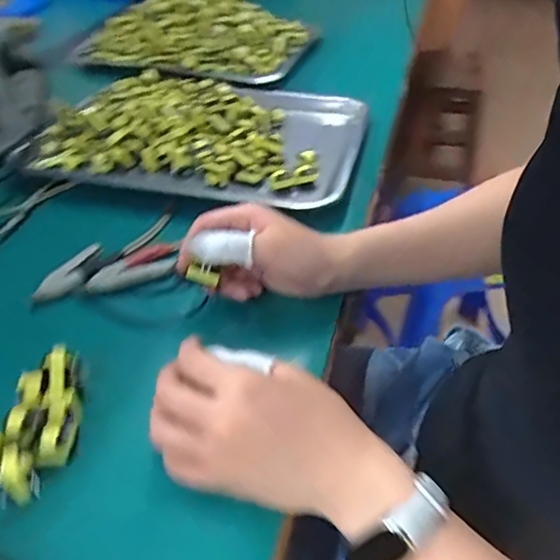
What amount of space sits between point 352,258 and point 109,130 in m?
0.361

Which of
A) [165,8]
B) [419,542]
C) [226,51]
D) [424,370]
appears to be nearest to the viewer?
[419,542]

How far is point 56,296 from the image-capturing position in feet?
1.466

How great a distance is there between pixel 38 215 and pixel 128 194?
3.80 inches

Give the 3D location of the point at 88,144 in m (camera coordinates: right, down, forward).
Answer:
(-0.226, -0.160, 0.610)

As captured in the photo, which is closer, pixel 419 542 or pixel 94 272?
pixel 419 542

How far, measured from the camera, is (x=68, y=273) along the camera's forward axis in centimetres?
46.0

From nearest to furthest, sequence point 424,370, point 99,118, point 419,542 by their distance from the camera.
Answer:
point 419,542 < point 424,370 < point 99,118

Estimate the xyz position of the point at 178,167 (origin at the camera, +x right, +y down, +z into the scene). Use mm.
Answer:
(-116, -128, 590)

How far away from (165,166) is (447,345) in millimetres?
363

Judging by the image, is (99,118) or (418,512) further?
(99,118)

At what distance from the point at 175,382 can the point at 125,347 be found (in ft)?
0.398

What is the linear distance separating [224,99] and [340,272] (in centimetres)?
36.2

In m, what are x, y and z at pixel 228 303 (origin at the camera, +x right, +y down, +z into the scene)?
(-0.042, 0.020, 0.427)

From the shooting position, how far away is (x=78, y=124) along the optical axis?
0.646 m

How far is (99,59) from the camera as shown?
0.856m

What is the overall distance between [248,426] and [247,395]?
17mm

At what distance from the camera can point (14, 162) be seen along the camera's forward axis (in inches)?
23.16

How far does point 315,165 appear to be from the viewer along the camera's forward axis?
577mm

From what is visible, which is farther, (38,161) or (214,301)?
(38,161)

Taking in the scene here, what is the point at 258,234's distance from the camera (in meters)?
0.399

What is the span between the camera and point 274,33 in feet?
2.681

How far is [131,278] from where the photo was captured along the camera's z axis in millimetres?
463
